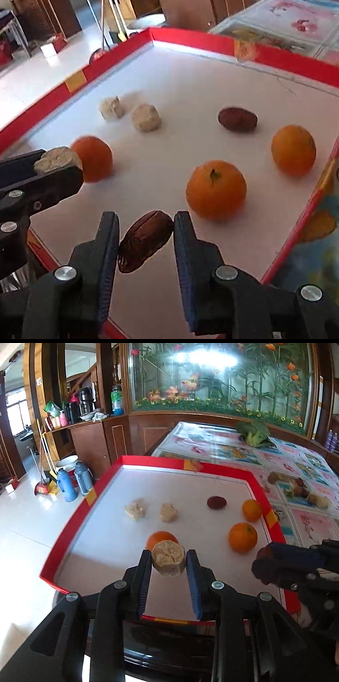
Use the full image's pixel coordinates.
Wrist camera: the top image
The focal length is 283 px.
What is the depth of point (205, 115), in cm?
23.0
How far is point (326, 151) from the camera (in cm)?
16.9
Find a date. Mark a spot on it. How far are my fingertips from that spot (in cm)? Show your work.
Where the fingertips would meet: pixel (147, 224), depth ≈ 12.9 cm
Date: pixel (143, 240), depth ≈ 10.9 cm
Forward = object depth - fingertip depth = 10.9 - 12.9 = -2.0 cm
Right of the fingertips ≈ -0.2 cm
Down from the fingertips ≈ 0.1 cm
Distance = √(forward² + right² + down²) = √((-2.0)² + (-0.2)² + 0.1²) = 2.0 cm
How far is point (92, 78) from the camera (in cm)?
31.0
